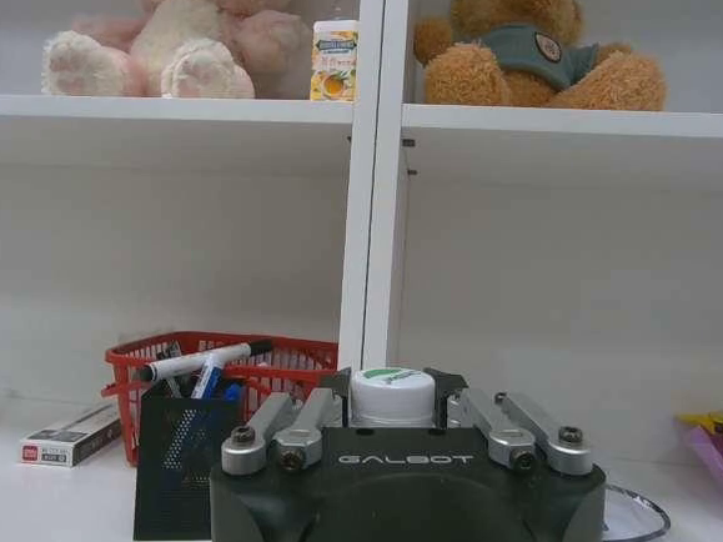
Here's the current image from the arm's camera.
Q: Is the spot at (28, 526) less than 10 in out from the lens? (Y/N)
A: N
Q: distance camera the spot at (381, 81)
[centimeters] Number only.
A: 37.8
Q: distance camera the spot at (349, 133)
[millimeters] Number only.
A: 407
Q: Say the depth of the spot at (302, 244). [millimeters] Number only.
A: 628
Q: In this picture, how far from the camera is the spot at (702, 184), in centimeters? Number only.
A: 51.2
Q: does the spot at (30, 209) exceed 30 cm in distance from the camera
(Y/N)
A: Y
